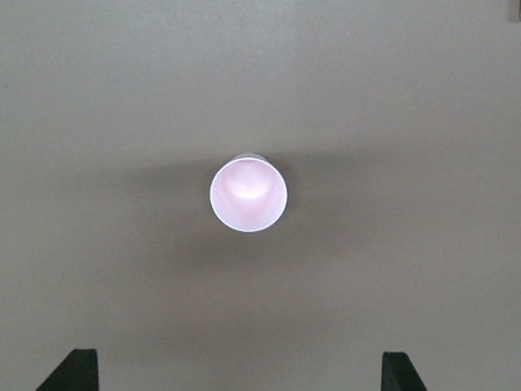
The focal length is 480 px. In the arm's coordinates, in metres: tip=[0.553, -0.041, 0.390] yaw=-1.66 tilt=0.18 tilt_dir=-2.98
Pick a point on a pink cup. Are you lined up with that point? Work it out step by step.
Pink cup: pixel (248, 195)
Spot straight below the gripper: (247, 144)
Error right in the image ≈ -0.001 m
Error up in the image ≈ -0.058 m
Image right, in the arm's axes = (cos(yaw), sin(yaw)) = (cos(-1.66), sin(-1.66)) = (-0.089, -0.996)
Image up, in the arm's axes = (-sin(yaw), cos(yaw)) = (0.996, -0.089)
Move = error right × image right + error up × image up = -0.001 × (-0.089, -0.996) + (-0.058) × (0.996, -0.089) = (-0.058, 0.006) m
New position = tip + move = (0.553, -0.041) + (-0.058, 0.006) = (0.495, -0.035) m
Distance to move = √((-0.058)² + 0.006²) = 0.058 m
Lined up (within 0.02 m)? 0.058 ≥ 0.02, so no
